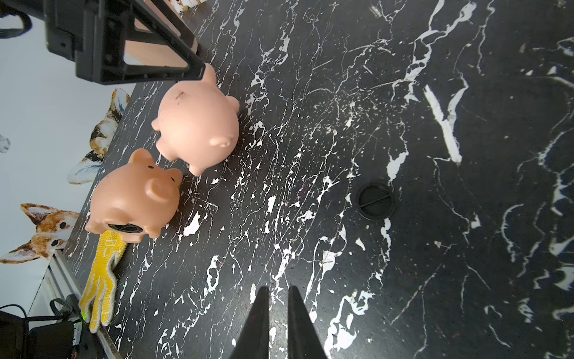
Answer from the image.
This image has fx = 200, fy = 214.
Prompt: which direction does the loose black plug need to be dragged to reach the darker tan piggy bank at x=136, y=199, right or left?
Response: left

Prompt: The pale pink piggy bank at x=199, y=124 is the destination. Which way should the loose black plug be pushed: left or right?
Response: left

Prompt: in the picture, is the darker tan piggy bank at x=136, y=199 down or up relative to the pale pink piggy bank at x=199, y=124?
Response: down

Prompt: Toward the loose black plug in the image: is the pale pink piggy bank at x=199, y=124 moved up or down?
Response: down

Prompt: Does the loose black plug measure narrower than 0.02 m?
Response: no

